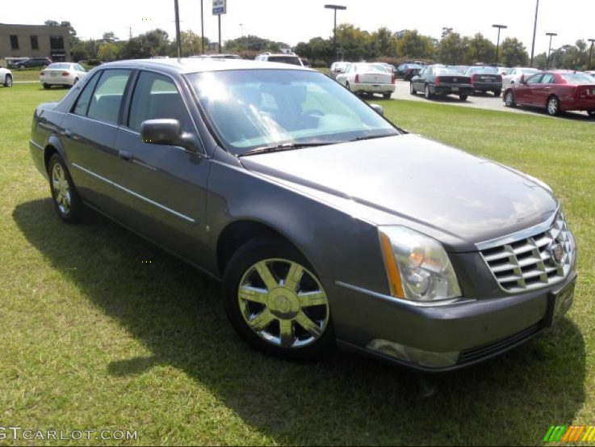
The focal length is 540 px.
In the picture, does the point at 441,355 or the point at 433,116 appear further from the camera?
the point at 433,116

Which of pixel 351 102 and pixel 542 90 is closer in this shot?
pixel 351 102

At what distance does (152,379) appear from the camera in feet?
9.34

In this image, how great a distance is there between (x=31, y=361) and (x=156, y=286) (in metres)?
1.09

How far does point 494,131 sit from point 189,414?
459 inches

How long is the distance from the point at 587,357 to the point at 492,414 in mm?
823

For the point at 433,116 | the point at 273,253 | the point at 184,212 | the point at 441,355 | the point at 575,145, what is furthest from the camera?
the point at 433,116

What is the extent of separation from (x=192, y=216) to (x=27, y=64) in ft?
226

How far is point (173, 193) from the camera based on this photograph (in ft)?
11.3

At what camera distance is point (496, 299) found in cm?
237

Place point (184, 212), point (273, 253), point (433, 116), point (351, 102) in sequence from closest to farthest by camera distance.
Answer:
point (273, 253) → point (184, 212) → point (351, 102) → point (433, 116)

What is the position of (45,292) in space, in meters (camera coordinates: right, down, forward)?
(-1.78, 0.48, 3.82)

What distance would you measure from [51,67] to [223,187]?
29.0 meters

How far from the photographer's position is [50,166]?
5.36 metres

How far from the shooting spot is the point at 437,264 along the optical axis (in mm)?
2342

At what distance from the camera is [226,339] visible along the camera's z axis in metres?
3.24

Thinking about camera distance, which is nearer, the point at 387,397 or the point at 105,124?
the point at 387,397

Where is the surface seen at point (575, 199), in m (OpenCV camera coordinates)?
(3.16, -0.28, 6.06)

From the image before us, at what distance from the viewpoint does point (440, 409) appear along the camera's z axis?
2620 millimetres

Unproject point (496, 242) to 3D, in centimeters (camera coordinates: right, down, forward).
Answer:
(90, 9, 243)

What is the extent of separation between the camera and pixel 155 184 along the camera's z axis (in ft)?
11.8

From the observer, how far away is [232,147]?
10.5 feet

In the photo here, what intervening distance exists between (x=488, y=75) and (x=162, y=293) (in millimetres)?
27776
